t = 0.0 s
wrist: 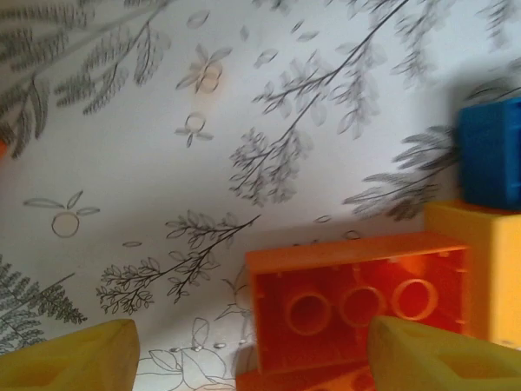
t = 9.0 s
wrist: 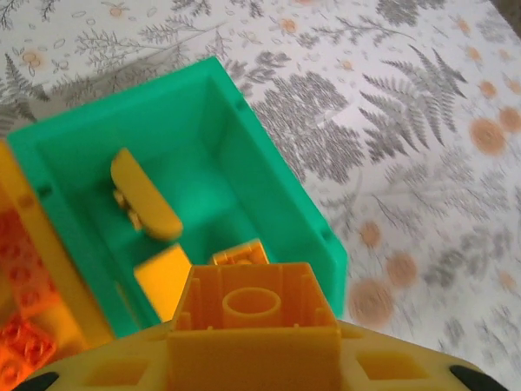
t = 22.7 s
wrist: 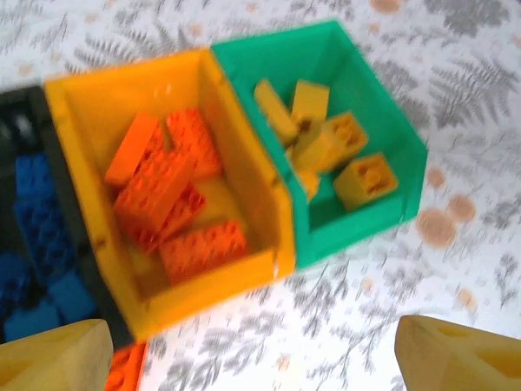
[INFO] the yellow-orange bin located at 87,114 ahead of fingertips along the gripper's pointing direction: 7.4 inches
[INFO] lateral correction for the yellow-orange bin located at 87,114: 4.7 inches to the left
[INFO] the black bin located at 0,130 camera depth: 9.2 inches
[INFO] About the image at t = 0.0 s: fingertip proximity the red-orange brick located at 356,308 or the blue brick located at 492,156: the red-orange brick
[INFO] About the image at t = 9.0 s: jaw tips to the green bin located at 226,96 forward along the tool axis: 5.3 inches
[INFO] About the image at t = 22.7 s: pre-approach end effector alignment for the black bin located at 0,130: 6.8 inches to the left / 0.8 inches up
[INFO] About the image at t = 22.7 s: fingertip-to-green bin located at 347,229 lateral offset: 3.0 inches to the right
